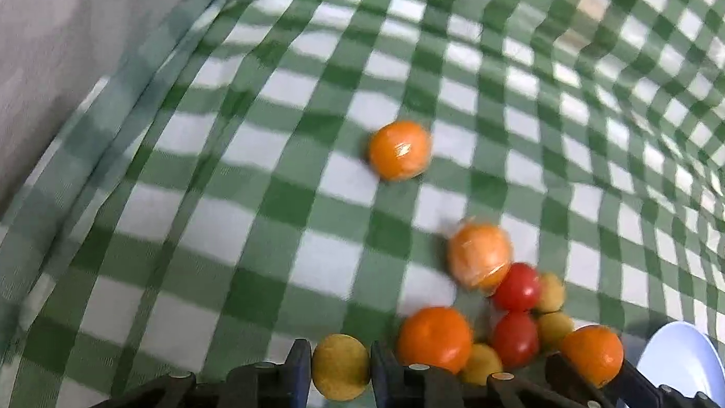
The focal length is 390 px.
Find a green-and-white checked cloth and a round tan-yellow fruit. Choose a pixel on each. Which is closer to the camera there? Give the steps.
Green-and-white checked cloth: pixel (204, 220), depth ≈ 19.4 cm
Round tan-yellow fruit: pixel (340, 371), depth ≈ 13.4 cm
Depths: 13.4 < 19.4
Answer: round tan-yellow fruit
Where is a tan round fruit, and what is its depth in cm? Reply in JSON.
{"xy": [553, 294], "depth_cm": 21.1}
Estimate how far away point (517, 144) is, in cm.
26.8
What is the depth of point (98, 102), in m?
0.18
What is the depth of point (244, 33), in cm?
26.2
